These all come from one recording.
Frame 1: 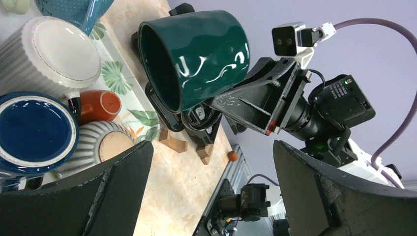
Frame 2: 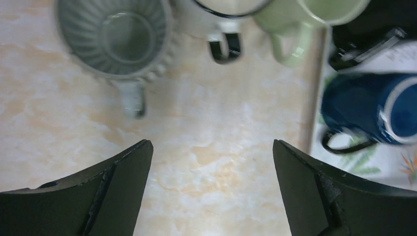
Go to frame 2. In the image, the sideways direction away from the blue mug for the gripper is left.
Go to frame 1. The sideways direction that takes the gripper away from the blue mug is right.
